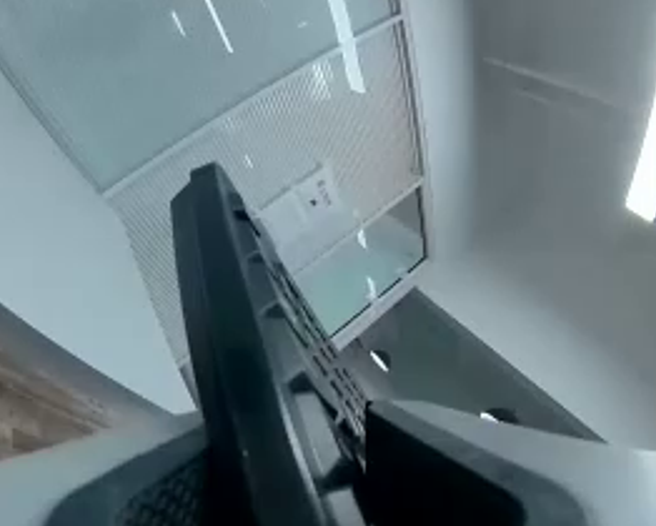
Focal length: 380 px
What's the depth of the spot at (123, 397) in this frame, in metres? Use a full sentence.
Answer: The camera is separated from the spot at (123, 397) by 0.62 metres.
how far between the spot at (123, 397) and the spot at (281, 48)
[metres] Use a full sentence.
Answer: The vector from the spot at (123, 397) to the spot at (281, 48) has a length of 1.42 metres.
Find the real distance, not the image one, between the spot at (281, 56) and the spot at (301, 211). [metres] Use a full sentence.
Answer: The vector from the spot at (281, 56) to the spot at (301, 211) has a length of 0.84 metres.
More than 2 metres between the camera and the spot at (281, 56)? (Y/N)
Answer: N
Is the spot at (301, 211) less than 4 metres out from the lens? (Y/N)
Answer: Y
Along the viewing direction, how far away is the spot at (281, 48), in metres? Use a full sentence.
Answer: The spot at (281, 48) is at a depth of 1.43 metres.
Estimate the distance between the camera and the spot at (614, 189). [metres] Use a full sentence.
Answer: From where the picture was taken, the spot at (614, 189) is about 2.31 metres away.
